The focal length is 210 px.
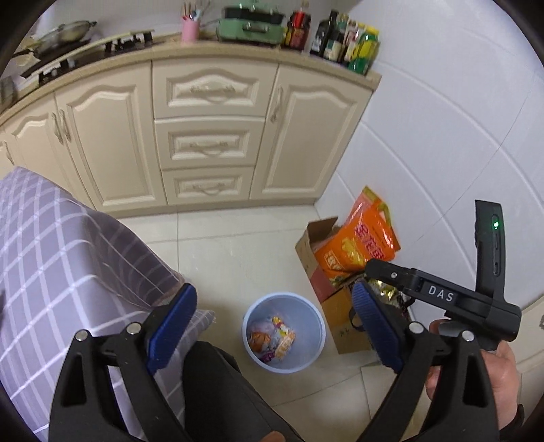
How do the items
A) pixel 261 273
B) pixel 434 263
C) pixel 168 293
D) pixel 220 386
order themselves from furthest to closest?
pixel 261 273 > pixel 434 263 > pixel 168 293 > pixel 220 386

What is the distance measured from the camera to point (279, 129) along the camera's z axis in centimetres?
74.5

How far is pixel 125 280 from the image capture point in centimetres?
22.4

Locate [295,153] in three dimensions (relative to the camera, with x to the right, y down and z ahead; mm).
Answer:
(97, -322, 871)

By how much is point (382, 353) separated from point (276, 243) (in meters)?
0.970

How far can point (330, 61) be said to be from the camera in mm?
642

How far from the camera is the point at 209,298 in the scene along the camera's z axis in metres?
0.798

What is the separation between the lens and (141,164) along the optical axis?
2.251 ft

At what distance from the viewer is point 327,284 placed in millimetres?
780

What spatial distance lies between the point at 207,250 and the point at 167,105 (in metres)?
0.636

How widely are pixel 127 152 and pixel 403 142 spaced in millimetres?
1016

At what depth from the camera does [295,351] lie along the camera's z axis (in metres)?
0.673

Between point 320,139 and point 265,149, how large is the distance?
24.5 cm

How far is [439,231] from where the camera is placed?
0.512 metres

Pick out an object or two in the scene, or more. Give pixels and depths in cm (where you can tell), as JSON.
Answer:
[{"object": "blue bin", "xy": [316, 326], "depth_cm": 59.9}, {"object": "grey checked cloth", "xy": [68, 258]}, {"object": "trash", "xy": [272, 338], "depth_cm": 71.3}]

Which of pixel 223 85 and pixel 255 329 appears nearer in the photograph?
pixel 223 85

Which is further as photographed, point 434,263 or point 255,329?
point 255,329

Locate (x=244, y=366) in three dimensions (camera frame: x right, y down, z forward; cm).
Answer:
(-10.9, 52.6, 66.7)
